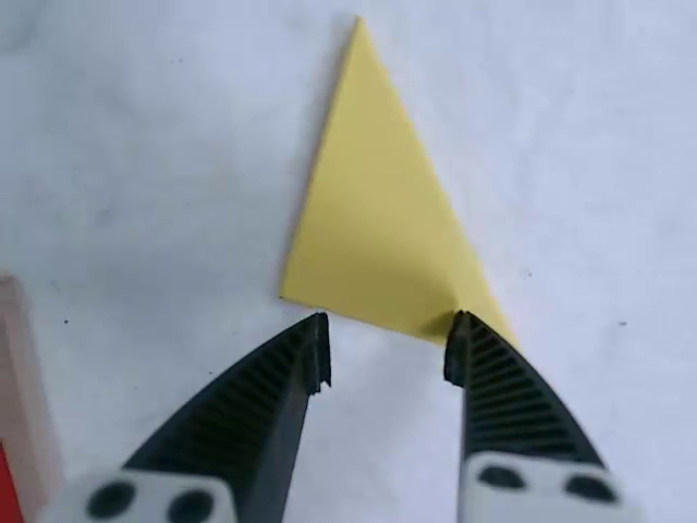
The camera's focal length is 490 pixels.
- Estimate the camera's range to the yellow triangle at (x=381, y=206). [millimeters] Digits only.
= 141
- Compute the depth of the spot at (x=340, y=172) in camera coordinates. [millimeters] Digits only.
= 138
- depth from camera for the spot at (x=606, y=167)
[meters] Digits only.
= 0.136
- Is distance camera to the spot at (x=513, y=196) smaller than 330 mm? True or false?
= True.
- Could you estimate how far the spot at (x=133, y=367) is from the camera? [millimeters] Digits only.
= 164
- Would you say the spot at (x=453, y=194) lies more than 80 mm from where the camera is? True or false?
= True.
